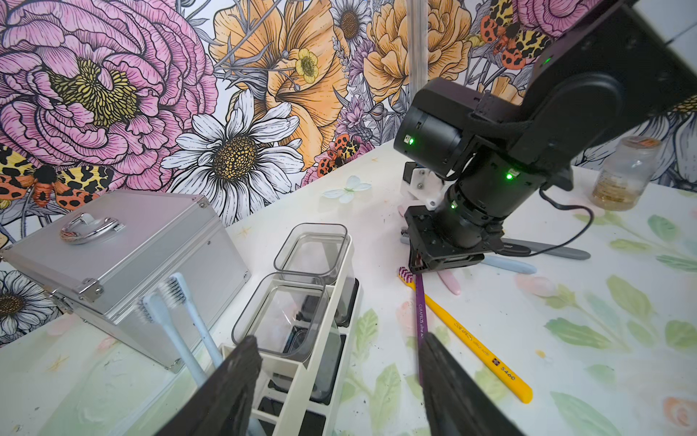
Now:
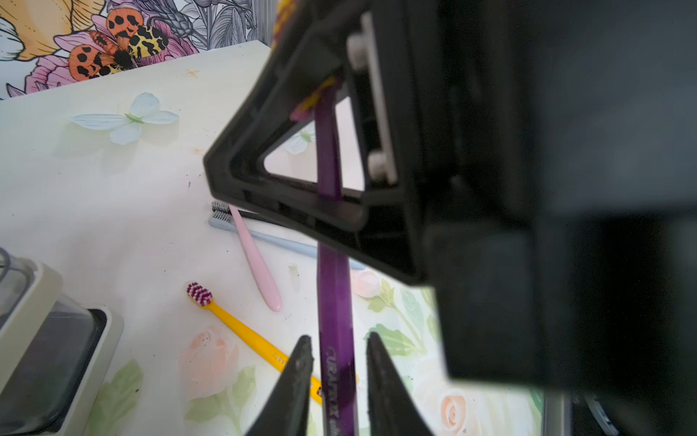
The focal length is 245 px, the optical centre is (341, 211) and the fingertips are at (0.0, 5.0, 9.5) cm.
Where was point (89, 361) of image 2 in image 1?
[354, 303]
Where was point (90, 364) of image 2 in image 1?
[354, 305]
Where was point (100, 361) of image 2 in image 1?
[357, 304]
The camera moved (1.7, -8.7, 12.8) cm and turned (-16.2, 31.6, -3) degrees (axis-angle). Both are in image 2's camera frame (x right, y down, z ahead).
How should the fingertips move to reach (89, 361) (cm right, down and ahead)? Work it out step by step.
Match in image 1: (354, 303)
Lens distortion: small
With the camera's turn undone = (354, 303) rotated by (16.2, -31.6, 3) degrees = (207, 232)
Disparity in y = 232 - 361 = -129 px
Pixels from centre = 232 - 211 = 21 px
Depth = (focal length · move down - pixels from centre · move ahead) / disparity = (245 · (-8.7) - 21 · 12.8) / (-129) = (-2131.5 - 268.8) / (-129) = -2400.3 / (-129) = 18.6 cm
Right of the camera ≈ -19.2 cm
Down from the camera ≈ 10.8 cm
From the fingertips = (right, down, depth) - fingertips = (-19.2, 10.8, 18.6) - (0.0, 5.0, 9.5) = (-19.2, 5.8, 9.1) cm
Between the fingers? no
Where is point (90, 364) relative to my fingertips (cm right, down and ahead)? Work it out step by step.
Match in image 1: (354, 305)
Lens distortion: small
With the camera's turn undone = (354, 305) rotated by (16.2, -31.6, 3) degrees = (207, 234)
Disparity in y = 234 - 364 = -130 px
Pixels from centre = 234 - 211 = 23 px
Depth = (focal length · move down - pixels from centre · move ahead) / disparity = (245 · (-8.7) - 23 · 12.8) / (-130) = (-2131.5 - 294.4) / (-130) = -2425.9 / (-130) = 18.7 cm
Right of the camera ≈ -19.2 cm
Down from the camera ≈ 11.1 cm
From the fingertips = (right, down, depth) - fingertips = (-19.2, 11.1, 18.7) - (0.0, 5.0, 9.5) = (-19.2, 6.1, 9.2) cm
Between the fingers? no
